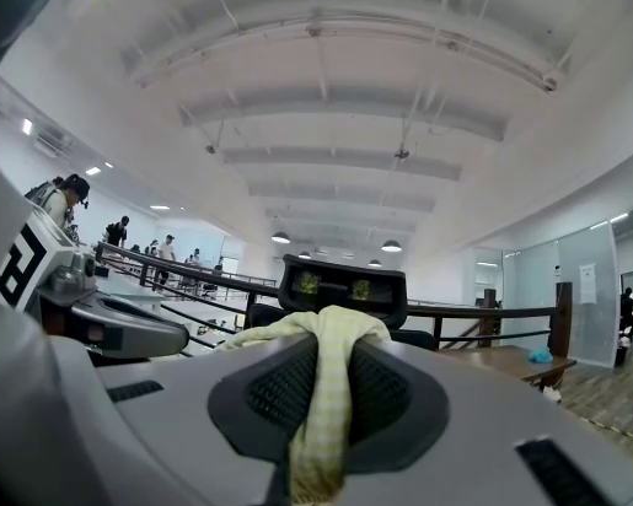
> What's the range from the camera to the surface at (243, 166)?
4.242 m
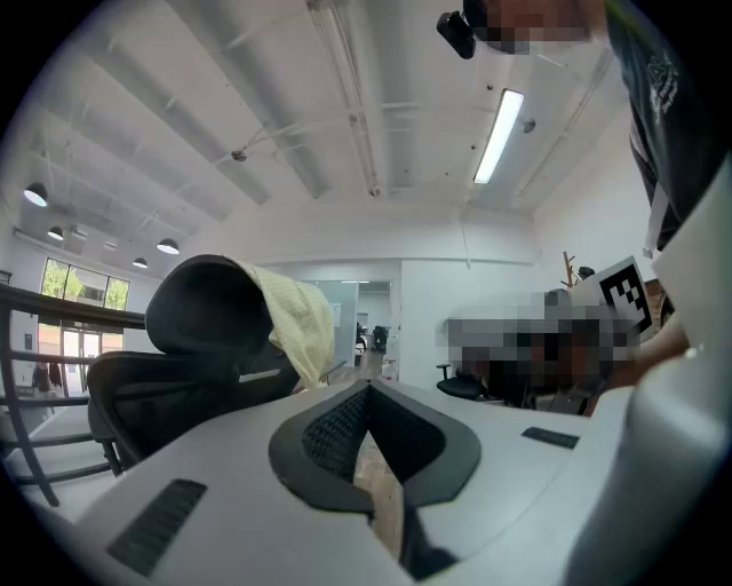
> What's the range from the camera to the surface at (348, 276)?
3.785 m
